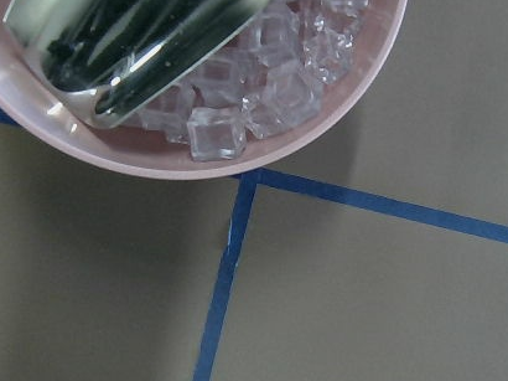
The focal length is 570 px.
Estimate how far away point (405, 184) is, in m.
0.352
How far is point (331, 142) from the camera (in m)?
0.347
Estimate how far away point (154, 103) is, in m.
0.287
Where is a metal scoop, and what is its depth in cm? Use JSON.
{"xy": [119, 9], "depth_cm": 26.2}
